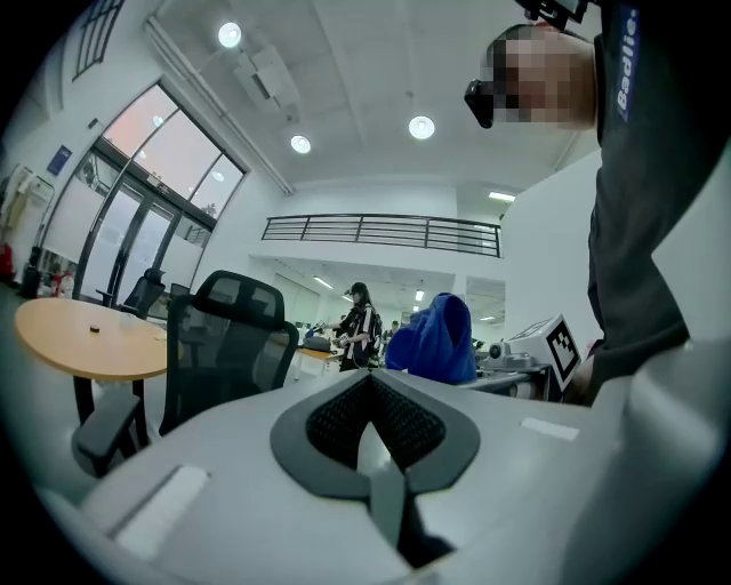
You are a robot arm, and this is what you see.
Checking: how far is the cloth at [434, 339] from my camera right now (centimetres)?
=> 13.3 cm
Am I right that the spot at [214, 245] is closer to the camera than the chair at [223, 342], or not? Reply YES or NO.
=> NO
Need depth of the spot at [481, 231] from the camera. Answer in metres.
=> 3.247 m
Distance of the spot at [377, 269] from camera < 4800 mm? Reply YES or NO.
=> YES
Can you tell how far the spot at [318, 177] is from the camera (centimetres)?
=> 457.0 cm
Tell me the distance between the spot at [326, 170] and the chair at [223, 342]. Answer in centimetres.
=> 521.1 cm
